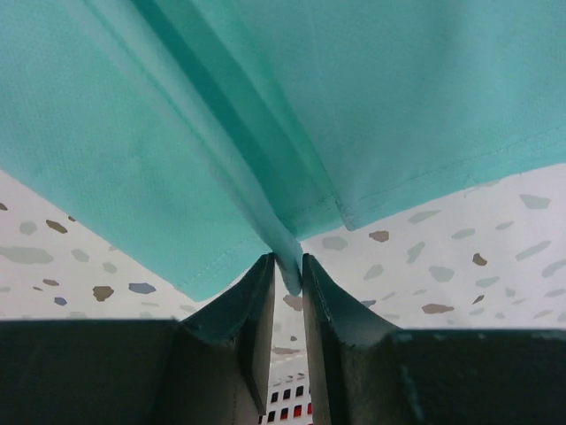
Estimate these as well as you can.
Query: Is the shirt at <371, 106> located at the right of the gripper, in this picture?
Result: Yes.
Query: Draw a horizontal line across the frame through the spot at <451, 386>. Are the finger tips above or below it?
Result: Above.
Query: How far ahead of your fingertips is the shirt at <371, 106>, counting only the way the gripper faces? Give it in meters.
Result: 0.020 m.
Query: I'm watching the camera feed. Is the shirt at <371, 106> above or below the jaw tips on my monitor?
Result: Above.
